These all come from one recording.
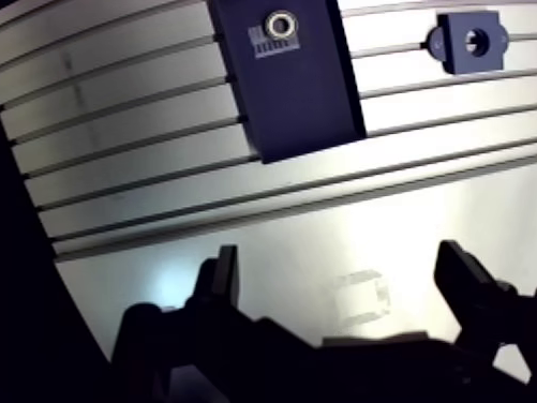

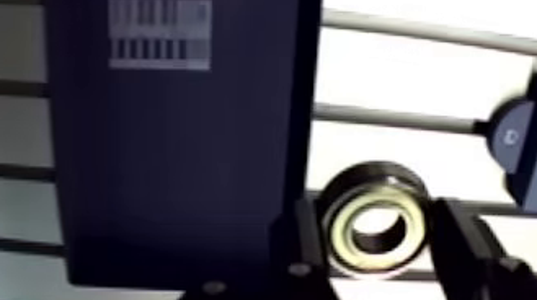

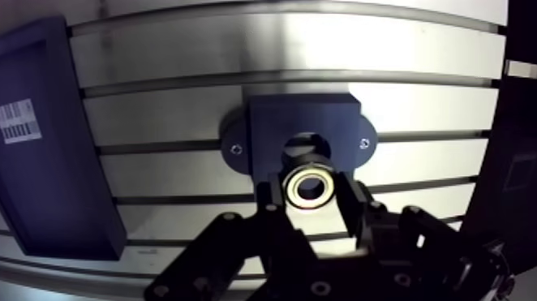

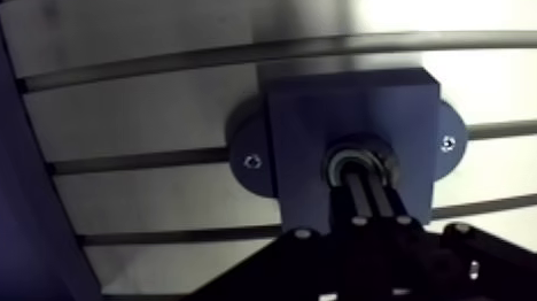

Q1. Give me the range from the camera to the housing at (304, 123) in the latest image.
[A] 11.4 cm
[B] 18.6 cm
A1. [B]

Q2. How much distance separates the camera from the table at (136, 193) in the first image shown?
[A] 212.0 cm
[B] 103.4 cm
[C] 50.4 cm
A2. [C]

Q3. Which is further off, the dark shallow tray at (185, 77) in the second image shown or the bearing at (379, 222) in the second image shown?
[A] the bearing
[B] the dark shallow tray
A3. [B]

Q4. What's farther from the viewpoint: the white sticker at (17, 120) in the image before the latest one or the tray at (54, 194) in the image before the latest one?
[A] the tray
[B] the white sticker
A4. [A]

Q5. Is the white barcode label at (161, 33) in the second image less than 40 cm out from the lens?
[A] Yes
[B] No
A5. [A]

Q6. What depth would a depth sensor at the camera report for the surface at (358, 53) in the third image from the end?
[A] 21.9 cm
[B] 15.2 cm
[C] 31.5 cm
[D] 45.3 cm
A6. [C]

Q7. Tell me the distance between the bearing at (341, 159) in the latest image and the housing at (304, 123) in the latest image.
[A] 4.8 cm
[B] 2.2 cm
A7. [B]

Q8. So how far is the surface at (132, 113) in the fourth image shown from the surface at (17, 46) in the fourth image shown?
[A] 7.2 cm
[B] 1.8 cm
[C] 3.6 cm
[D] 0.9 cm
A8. [A]

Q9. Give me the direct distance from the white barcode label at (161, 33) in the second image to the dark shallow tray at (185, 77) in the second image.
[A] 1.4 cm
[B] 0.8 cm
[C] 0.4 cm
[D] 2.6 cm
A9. [D]

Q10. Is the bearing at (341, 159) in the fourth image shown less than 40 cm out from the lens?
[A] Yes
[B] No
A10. [A]

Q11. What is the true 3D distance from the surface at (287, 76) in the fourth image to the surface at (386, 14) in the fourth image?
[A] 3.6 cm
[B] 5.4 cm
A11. [B]

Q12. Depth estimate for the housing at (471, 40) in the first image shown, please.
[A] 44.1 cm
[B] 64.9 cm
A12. [A]

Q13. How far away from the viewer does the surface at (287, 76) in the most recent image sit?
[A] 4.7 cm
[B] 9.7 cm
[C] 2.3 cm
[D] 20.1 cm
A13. [D]

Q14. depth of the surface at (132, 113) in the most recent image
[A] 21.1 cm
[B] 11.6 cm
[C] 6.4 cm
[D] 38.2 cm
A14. [A]

